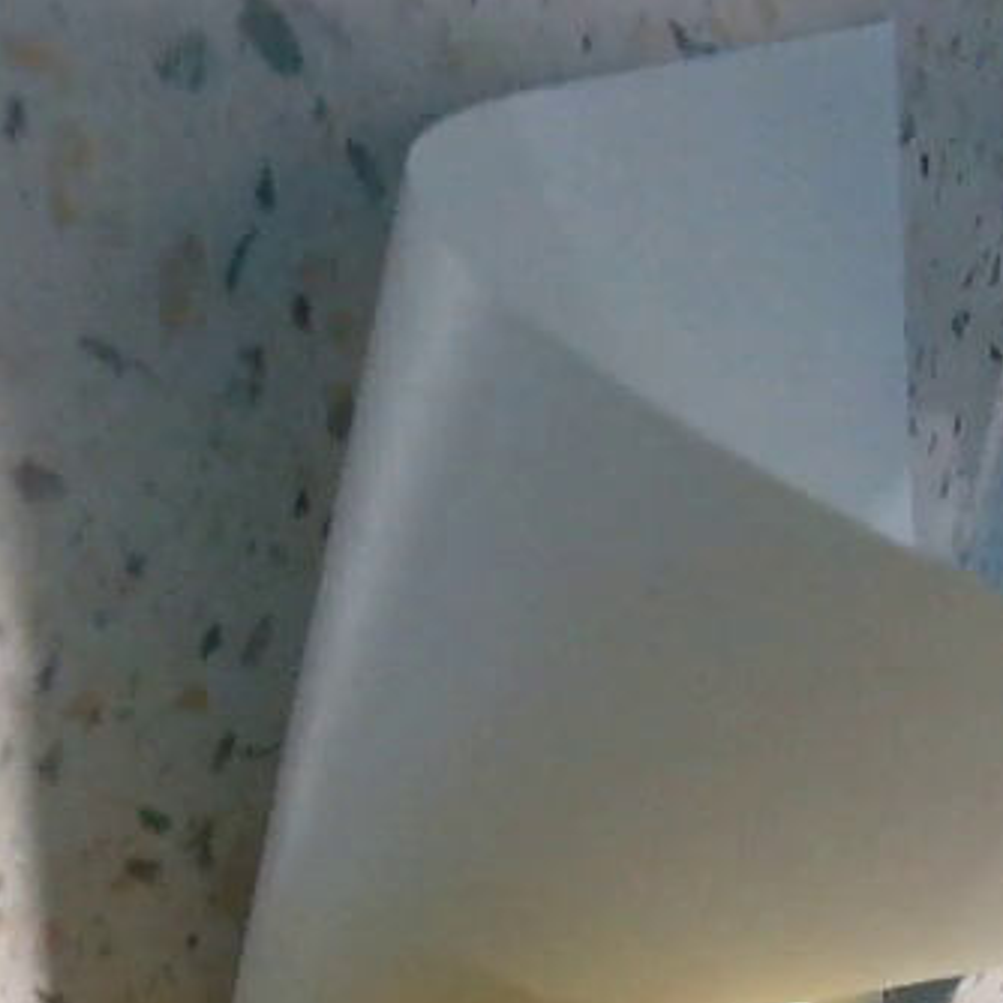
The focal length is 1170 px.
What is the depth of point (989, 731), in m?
0.064
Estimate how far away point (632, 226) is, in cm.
8.6
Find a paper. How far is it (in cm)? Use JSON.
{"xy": [659, 749], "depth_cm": 6.5}
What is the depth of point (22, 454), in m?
0.059
